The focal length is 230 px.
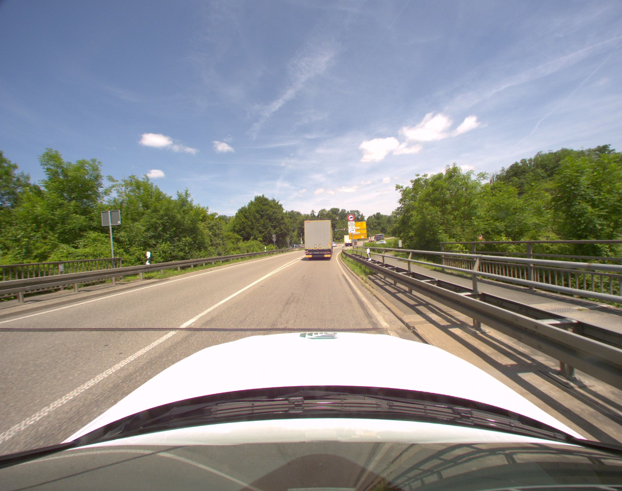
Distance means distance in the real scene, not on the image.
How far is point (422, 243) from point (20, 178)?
41825 mm

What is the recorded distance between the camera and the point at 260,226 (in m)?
40.4

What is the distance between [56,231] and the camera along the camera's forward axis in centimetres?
1088

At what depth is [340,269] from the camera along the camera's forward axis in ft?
46.8

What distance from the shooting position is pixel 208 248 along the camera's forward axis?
2075cm

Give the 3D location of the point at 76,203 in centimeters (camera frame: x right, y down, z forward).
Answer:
(-1165, -196, 1137)

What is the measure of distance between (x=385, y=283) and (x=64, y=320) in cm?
827

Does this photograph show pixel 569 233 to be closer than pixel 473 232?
Yes

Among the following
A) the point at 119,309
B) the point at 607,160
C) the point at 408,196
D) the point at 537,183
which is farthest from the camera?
the point at 408,196

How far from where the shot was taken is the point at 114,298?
6.87 m

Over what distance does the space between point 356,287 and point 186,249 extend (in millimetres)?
13854

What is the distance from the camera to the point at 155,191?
633 inches

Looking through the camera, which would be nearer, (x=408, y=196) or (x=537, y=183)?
(x=537, y=183)

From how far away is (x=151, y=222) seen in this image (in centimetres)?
1463

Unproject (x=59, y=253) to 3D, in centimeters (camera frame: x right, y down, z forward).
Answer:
(-1097, 38, 999)

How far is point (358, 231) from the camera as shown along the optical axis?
129ft

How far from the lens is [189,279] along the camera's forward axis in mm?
10718

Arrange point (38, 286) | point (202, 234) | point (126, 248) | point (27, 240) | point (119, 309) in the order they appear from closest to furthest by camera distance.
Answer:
point (119, 309) → point (38, 286) → point (27, 240) → point (126, 248) → point (202, 234)

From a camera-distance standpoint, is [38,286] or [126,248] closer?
[38,286]

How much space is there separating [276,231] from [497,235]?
36.5 metres

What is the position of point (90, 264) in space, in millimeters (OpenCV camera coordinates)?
(-10056, 888, 10394)

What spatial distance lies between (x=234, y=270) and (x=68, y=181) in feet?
29.9

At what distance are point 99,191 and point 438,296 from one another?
16396 mm
